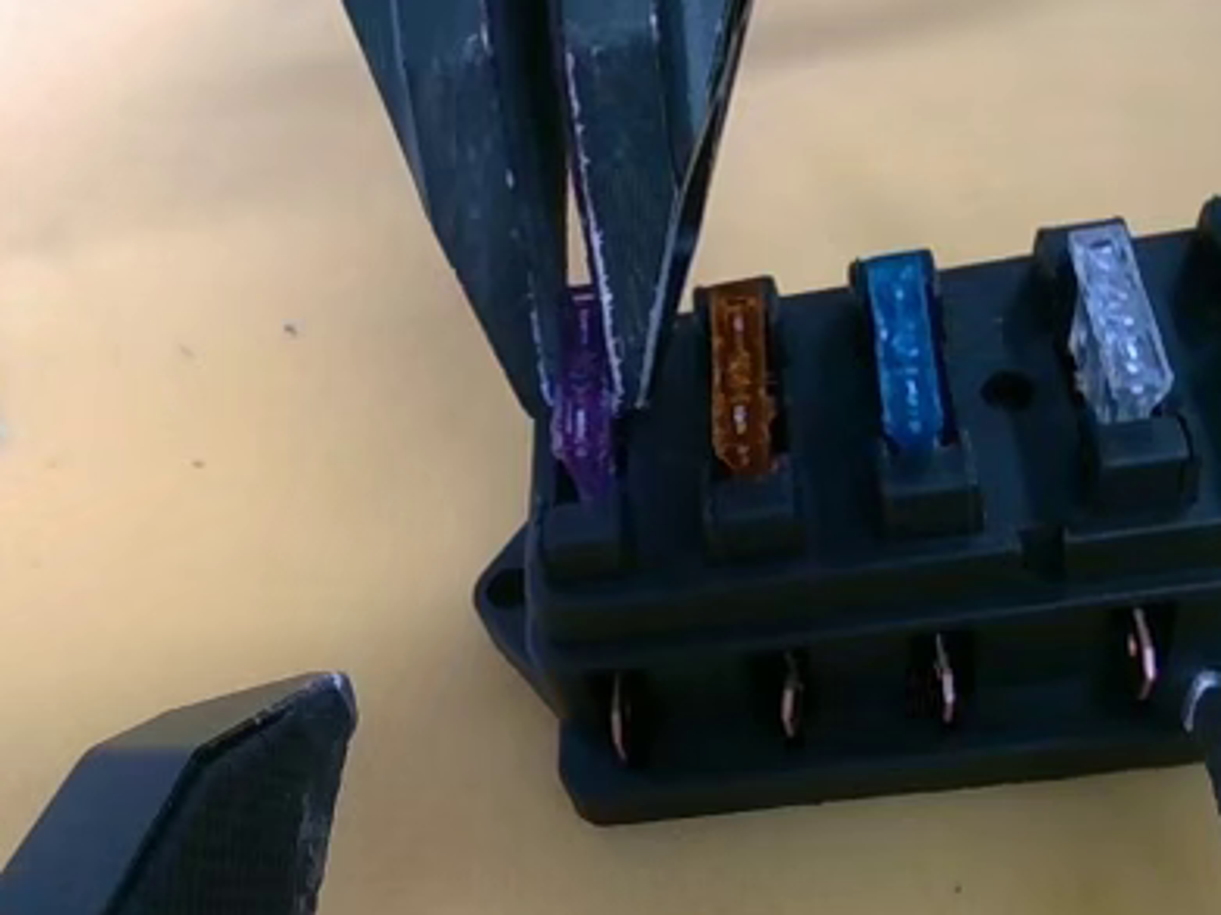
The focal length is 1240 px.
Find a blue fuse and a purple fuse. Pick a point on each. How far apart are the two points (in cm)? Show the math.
Blue fuse: at (900, 276), depth ≈ 10.3 cm
Purple fuse: at (582, 413), depth ≈ 10.0 cm
Gap in the image plane ≈ 2.9 cm
Depth gap = 10.3 − 10.0 = 0.3 cm
Straight-line distance = √(gap in the image plane² + depth gap²) = √(2.9² + 0.3²) = 2.9 cm
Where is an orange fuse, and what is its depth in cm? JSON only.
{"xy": [735, 307], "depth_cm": 10.4}
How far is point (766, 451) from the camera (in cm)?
10.0
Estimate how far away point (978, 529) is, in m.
0.100
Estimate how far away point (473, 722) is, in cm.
12.9
